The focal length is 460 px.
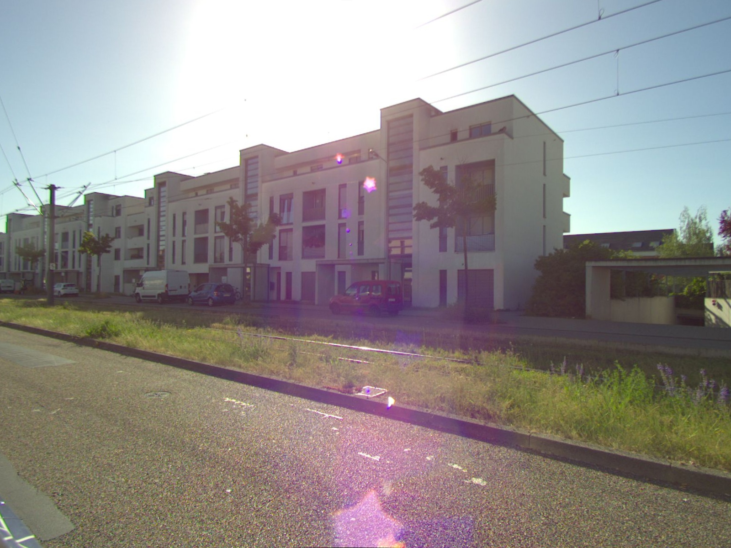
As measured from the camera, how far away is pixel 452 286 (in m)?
27.6

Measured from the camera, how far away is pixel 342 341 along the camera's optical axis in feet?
38.5

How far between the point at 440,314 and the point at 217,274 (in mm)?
22447

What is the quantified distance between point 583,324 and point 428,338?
8741mm

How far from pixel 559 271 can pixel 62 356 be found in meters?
21.5

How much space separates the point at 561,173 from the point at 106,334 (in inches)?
1320

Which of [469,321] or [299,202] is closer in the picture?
[469,321]

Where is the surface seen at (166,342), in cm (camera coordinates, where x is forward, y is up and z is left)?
(933, -139, 414)

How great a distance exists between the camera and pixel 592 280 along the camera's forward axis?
20544 millimetres

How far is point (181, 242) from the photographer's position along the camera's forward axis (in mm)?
46490

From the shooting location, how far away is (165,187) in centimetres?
4889

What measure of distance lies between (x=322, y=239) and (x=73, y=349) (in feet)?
89.3

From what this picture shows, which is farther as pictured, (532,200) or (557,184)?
(557,184)

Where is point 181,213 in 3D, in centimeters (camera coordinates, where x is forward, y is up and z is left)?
(4658, 608, 1908)

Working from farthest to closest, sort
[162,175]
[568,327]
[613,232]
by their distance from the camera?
[613,232], [162,175], [568,327]

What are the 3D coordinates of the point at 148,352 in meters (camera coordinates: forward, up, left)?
(8.43, -1.43, 4.07)

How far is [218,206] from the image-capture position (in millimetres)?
42681

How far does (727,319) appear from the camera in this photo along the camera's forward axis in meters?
25.7

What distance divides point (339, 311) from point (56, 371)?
1630 cm

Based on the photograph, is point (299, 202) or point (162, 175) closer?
point (299, 202)

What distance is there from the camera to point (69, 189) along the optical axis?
2712cm

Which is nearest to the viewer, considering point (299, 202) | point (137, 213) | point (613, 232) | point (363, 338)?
point (363, 338)

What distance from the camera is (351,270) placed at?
3262 cm
